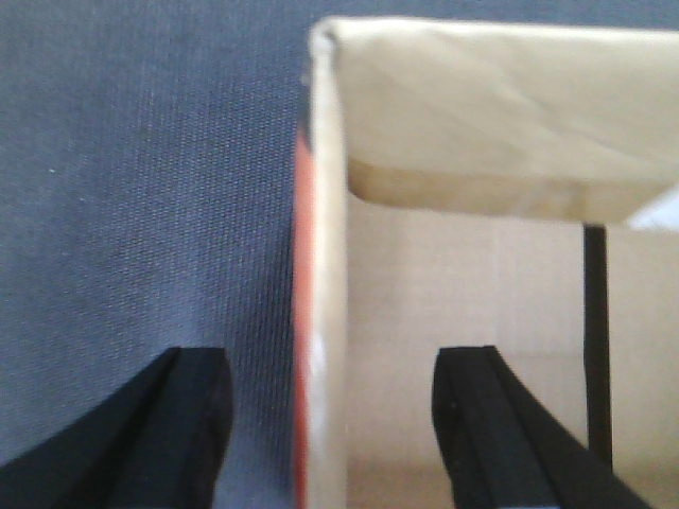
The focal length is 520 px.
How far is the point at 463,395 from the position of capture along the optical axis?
0.090m

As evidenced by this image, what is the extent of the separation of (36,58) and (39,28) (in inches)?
0.57

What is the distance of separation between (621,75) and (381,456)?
17.3 centimetres

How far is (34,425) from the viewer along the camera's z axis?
0.225 meters

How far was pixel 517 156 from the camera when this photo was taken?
6.77 inches

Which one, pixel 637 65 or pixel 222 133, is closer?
pixel 637 65

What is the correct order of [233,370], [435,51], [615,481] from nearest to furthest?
[615,481] < [435,51] < [233,370]

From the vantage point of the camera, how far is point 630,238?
242 millimetres

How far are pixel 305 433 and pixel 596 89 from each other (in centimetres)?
11.0

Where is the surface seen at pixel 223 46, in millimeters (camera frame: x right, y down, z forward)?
(-49, -87, 246)

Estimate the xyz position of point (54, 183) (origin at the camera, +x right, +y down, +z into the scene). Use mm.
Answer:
(-122, -21, 236)

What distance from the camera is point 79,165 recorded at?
0.238 m

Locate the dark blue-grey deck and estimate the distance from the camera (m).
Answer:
(139, 191), 0.239 m

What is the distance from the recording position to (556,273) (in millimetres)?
240

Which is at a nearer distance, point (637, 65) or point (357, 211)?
point (637, 65)

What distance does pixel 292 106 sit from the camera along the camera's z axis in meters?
0.245

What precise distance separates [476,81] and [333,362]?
0.080 metres

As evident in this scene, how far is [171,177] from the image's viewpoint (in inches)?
9.43
